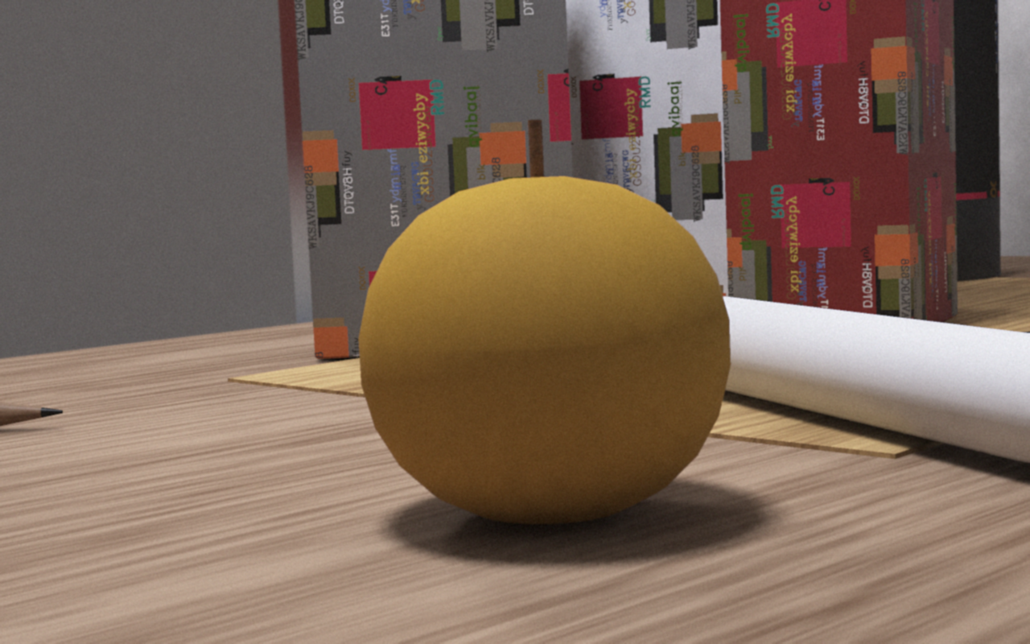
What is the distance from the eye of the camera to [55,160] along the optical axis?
5.003m

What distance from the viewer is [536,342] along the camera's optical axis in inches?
9.05

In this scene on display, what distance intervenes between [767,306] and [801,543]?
0.449 ft

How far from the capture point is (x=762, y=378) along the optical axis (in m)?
0.357

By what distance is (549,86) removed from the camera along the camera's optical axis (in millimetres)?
502

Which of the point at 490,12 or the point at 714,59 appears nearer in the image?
the point at 490,12

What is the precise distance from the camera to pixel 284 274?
6.154 metres

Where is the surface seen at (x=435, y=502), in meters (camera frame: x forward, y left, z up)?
(0.282, 0.015, -0.035)

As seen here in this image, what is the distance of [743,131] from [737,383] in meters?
0.166

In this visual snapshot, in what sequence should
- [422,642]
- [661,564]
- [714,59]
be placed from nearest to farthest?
[422,642], [661,564], [714,59]

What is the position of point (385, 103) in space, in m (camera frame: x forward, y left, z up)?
(0.504, 0.045, 0.075)

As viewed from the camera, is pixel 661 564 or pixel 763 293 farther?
pixel 763 293

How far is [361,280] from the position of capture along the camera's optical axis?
0.510 meters

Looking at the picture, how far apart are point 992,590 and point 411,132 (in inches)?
12.99

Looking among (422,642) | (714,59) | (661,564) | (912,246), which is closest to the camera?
(422,642)

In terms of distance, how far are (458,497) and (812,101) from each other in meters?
0.296

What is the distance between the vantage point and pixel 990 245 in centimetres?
72.9

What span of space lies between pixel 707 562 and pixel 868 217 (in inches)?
11.46

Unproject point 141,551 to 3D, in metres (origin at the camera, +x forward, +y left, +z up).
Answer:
(0.253, 0.065, -0.040)

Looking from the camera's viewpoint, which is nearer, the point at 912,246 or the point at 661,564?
the point at 661,564

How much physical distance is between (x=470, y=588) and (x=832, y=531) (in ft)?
0.214

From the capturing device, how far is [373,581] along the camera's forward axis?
228 mm

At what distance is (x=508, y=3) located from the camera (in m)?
0.500
